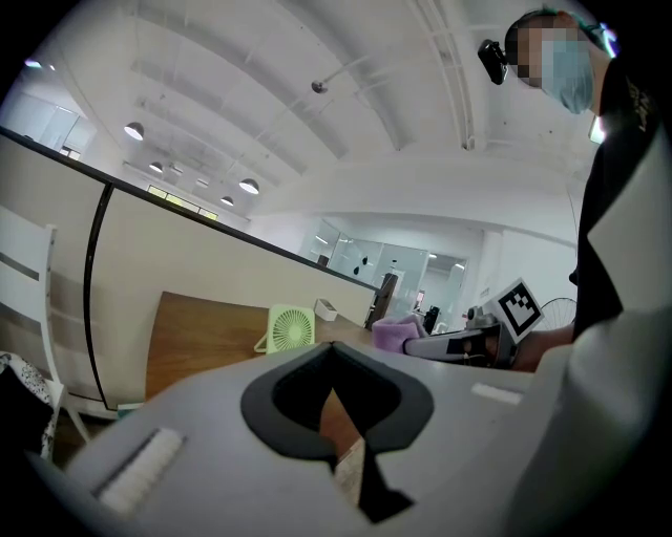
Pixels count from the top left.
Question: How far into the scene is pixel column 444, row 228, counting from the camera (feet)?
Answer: 11.0

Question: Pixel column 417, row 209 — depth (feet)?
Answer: 6.9

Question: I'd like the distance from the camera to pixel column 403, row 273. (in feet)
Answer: 13.1

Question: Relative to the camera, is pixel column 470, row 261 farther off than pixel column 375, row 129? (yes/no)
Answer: yes

